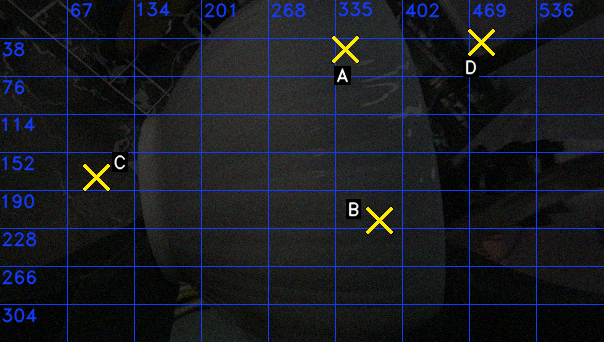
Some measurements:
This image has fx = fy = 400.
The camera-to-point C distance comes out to 344 mm.
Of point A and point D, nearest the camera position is point A.
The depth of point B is 74 mm.
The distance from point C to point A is 327 mm.
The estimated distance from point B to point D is 693 mm.
